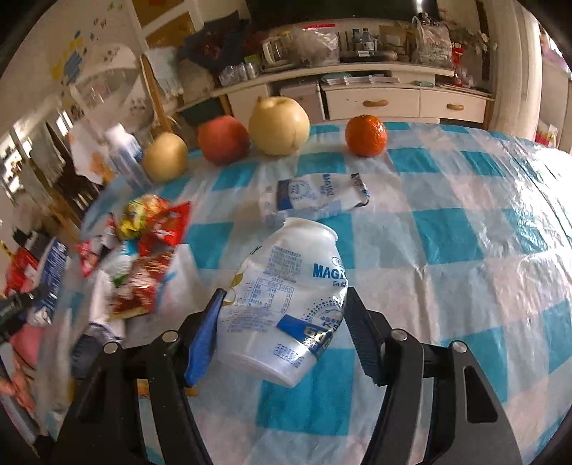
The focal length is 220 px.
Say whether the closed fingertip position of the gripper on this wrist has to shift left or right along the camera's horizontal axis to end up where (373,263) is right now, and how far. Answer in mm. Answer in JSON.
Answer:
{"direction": "right", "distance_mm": 61}

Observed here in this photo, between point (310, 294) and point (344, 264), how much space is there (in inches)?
2.58

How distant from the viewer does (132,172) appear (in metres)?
0.309

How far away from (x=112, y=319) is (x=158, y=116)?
4.410 ft

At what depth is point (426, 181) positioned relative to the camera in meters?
0.190

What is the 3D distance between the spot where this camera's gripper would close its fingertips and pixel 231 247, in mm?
87

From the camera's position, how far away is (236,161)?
0.301m

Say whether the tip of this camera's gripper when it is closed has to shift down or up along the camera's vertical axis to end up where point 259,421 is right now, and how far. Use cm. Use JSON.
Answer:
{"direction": "down", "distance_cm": 7.4}

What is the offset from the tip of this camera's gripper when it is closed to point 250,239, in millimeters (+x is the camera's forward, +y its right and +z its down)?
(65, -34, -34)

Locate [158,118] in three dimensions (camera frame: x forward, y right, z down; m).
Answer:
(1.013, -0.771, -0.709)

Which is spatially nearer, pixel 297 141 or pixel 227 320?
pixel 227 320

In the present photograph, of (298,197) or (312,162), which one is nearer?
(298,197)

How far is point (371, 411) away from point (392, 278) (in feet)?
0.295

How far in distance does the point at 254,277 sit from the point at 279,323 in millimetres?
27

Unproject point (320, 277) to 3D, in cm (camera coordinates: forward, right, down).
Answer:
(10.2, 1.5, 1.9)

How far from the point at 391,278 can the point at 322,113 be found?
3.849ft

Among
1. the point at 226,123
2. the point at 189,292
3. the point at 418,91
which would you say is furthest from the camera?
the point at 418,91

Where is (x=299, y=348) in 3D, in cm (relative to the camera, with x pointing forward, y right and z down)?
(7.9, 0.5, 4.4)

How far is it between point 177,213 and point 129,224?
6.2cm

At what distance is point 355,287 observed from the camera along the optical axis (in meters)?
0.143

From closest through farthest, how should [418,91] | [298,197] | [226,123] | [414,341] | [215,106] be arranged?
[414,341] < [298,197] < [226,123] < [418,91] < [215,106]

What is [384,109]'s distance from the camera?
100.4cm

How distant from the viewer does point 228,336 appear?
8.1 cm

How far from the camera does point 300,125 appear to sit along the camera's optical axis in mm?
243

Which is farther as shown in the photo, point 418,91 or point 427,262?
point 418,91

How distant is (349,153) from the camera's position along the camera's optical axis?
25.0 cm

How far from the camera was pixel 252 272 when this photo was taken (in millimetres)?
105
